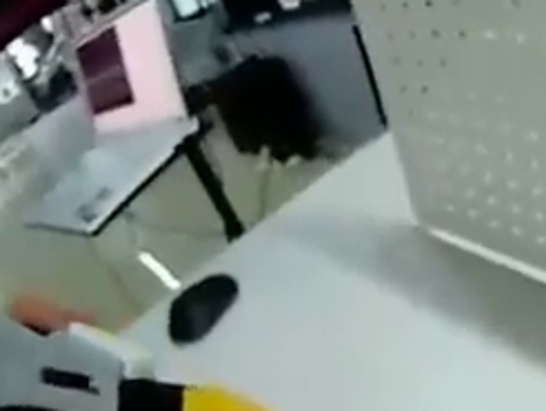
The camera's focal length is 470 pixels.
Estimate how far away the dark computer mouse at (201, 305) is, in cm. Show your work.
True span ≈ 9.9 cm
Opposite edges: (170, 337), (230, 277)
Span in the image = √((230 - 170)² + (337 - 277)²) = 85 px
Depth = focal length · true span / span in the image = 470 · 9.9 / 85 = 54.7 cm
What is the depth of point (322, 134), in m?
2.631
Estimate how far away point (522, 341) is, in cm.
37.8
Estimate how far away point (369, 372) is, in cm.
40.5
